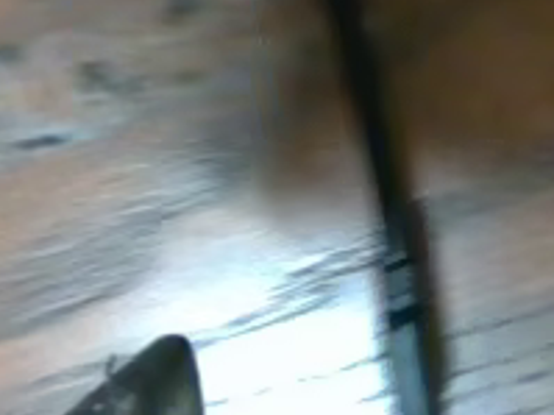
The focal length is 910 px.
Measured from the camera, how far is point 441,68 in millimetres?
115

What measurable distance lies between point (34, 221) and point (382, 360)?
52 millimetres

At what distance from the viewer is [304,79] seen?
118 millimetres

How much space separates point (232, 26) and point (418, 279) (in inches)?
1.67

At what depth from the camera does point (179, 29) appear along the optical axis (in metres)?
0.12

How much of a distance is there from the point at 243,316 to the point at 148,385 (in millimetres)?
45

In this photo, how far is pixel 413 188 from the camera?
0.12 meters

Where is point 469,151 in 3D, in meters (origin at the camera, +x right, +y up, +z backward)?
(0.026, 0.007, -0.118)

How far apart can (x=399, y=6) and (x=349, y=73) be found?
0.036ft

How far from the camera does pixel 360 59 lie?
116 millimetres

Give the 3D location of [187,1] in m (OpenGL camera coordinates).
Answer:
(-0.011, 0.027, -0.118)

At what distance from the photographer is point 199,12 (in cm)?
11.9

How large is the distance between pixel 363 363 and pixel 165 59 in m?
0.05

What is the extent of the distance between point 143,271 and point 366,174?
34mm

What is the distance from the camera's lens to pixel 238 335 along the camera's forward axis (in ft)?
0.43

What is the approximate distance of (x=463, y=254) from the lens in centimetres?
12.3

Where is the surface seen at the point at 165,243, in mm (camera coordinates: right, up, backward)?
(-15, -5, -129)

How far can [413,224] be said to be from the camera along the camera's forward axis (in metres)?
0.12
